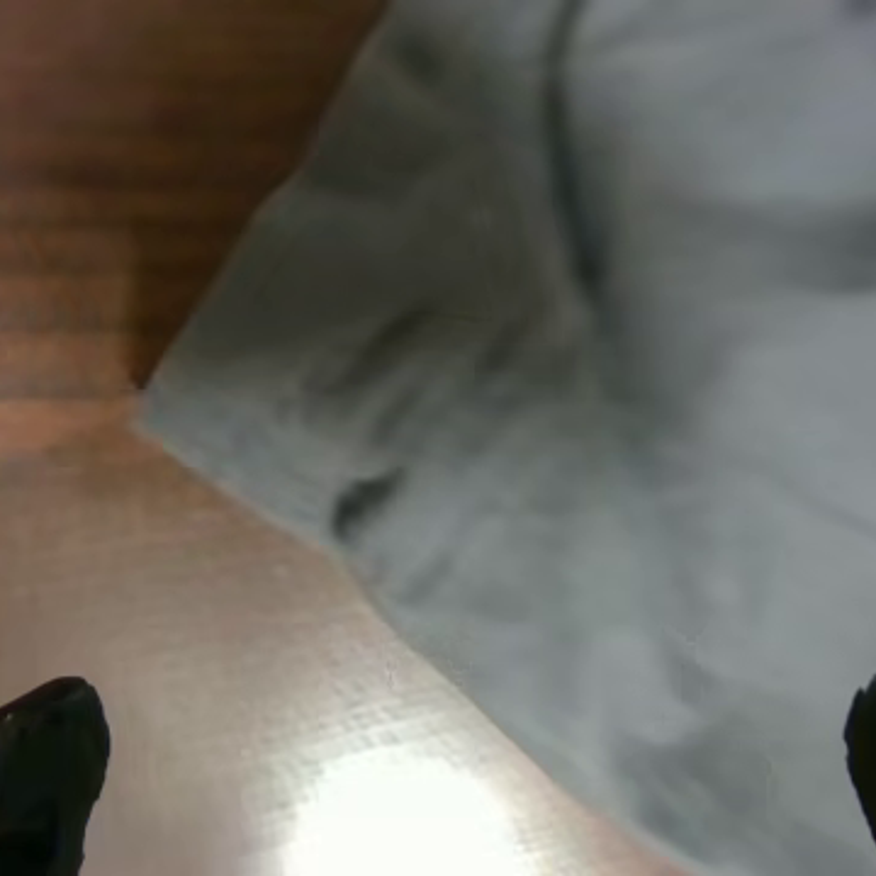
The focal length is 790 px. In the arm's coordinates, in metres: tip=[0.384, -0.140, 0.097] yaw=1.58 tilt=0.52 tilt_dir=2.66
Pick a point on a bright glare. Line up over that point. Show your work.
Bright glare: pixel (402, 816)
Where the gripper would land: (370, 573)
Error right in the picture ≈ 0.009 m
Error up in the picture ≈ -0.062 m
Picture right, in the arm's axes = (cos(yaw), sin(yaw)) = (cos(1.58), sin(1.58)) = (-0.009, 1.000)
Picture up, in the arm's axes = (-sin(yaw), cos(yaw)) = (-1.000, -0.009)
Move = error right × picture right + error up × picture up = 0.009 × (-0.009, 1.000) + (-0.062) × (-1.000, -0.009) = (0.062, 0.010) m
Goal = tip + move = (0.384, -0.140) + (0.062, 0.010) = (0.446, -0.130) m
Distance to move = √(0.062² + 0.010²) = 0.063 m
Lined up to begin with (within 0.02 m)? 0.063 ≥ 0.02, so no
